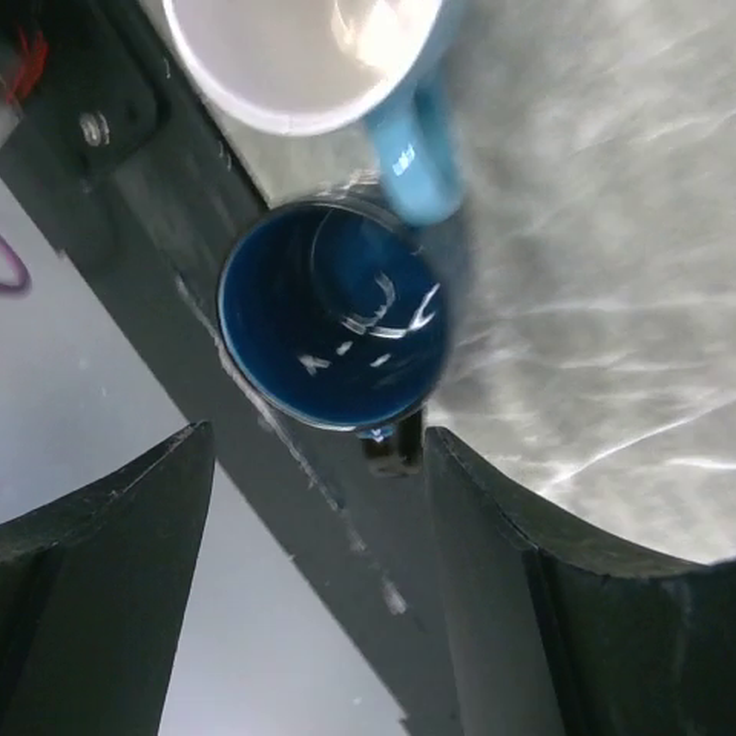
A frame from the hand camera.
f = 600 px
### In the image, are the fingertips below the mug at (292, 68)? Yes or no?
Yes.

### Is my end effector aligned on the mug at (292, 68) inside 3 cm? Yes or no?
no

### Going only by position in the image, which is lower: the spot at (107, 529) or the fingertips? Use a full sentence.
In the image, the spot at (107, 529) appears lower than the fingertips.

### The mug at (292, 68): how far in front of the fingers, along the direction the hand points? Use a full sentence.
Along the gripper's pointing direction, the mug at (292, 68) lies ahead of the fingertips by 11.4 cm.

